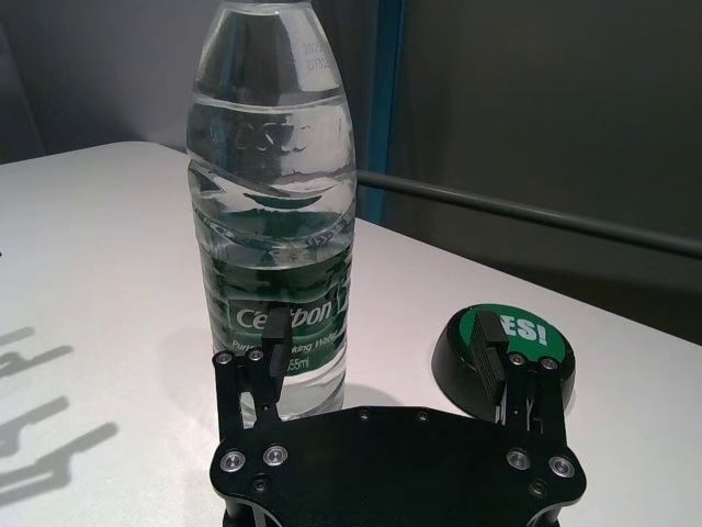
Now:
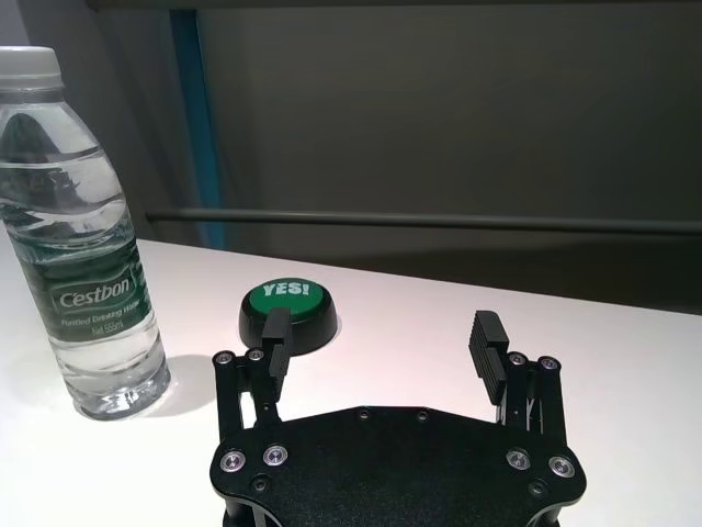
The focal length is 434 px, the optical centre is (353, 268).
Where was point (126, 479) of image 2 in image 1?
out of view
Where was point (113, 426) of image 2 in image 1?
hidden
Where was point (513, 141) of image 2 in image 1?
out of view
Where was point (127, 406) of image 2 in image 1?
hidden
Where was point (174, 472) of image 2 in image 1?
out of view
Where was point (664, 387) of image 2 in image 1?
out of view
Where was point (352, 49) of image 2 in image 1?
out of view
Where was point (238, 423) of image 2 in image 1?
on the gripper
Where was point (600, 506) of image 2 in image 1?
out of view
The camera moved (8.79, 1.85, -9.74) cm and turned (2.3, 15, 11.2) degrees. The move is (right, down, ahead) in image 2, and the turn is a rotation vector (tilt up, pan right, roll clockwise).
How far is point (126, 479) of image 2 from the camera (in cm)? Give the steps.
Same point in image 1: out of view, so can't triangulate
Depth by eye ≈ 25.9 cm
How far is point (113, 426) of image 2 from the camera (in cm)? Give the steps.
Same point in image 1: hidden, so can't triangulate
Depth by eye ≈ 29.6 cm
